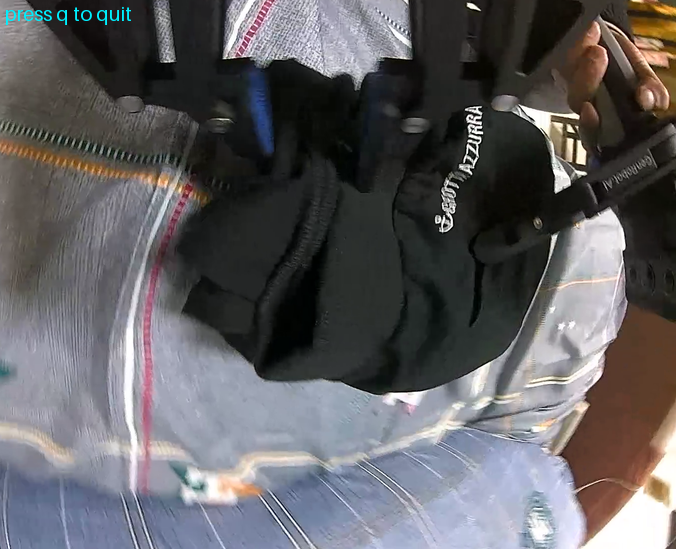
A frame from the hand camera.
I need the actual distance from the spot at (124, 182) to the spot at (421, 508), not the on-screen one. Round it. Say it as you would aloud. forty-five centimetres
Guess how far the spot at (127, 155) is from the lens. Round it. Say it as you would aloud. ten centimetres
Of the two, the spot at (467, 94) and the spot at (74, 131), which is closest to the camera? the spot at (467, 94)
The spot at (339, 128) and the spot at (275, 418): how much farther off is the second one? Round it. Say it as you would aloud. eleven centimetres
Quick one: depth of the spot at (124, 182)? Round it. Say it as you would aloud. eleven centimetres
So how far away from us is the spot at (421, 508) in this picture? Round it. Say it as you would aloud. thirty-one centimetres
